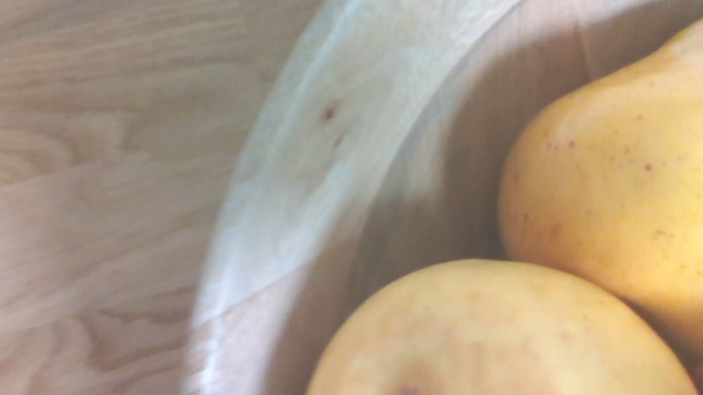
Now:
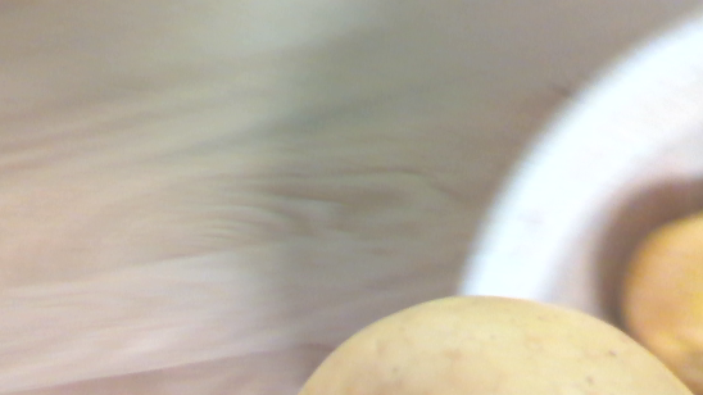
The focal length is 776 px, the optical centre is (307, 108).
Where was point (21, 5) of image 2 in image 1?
out of view
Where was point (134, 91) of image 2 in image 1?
out of view
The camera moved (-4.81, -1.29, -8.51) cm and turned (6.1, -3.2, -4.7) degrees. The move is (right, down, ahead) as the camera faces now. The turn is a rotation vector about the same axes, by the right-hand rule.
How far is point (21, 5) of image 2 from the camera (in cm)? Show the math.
Match in image 1: out of view, so can't triangulate
Estimated depth ≈ 37.2 cm
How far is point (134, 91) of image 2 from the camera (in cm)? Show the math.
Match in image 1: out of view, so can't triangulate
Estimated depth ≈ 36.4 cm
